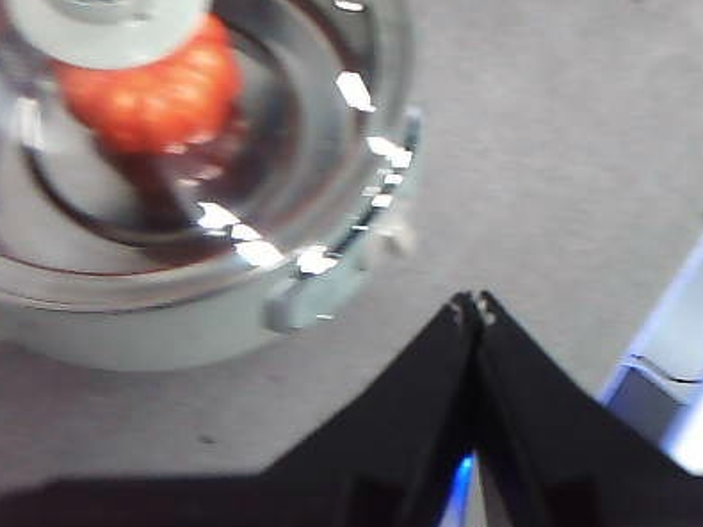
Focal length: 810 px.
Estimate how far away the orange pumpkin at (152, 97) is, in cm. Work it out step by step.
Real span ≈ 7.6 cm
Endpoints: (83, 121), (238, 69)
Span in pixels = √((238 − 83)² + (121 − 69)²) = 163 px
Distance from the camera = focal length × real span / span in pixels = 810 × 7.6 / 163 = 37.8 cm
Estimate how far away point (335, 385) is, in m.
0.437
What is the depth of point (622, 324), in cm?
47.7
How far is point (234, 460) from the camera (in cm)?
41.4
